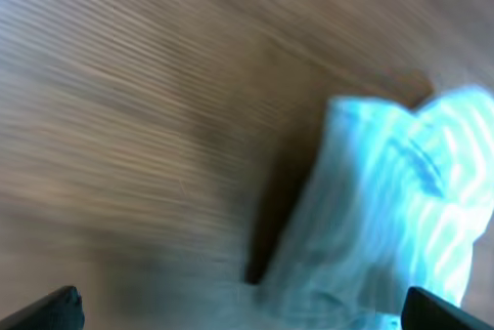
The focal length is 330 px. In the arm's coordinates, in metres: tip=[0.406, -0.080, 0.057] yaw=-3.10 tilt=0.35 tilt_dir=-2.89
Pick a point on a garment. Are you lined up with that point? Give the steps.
Garment: at (391, 218)
Where the gripper would land: (192, 203)
Error right in the picture ≈ 0.103 m
Error up in the picture ≈ -0.016 m
Picture right, in the arm's axes = (cos(yaw), sin(yaw)) = (cos(-3.10), sin(-3.10)) = (-0.999, -0.042)
Picture up, in the arm's axes = (-sin(yaw), cos(yaw)) = (0.042, -0.999)
Move = error right * picture right + error up * picture up = 0.103 * (-0.999, -0.042) + (-0.016) * (0.042, -0.999) = (-0.104, 0.012) m
Goal = tip + move = (0.406, -0.080) + (-0.104, 0.012) = (0.302, -0.068) m
Length of the move = sqrt((-0.104)^2 + 0.012^2) = 0.105 m
Lined up (within 0.02 m)? 0.105 >= 0.02, so no
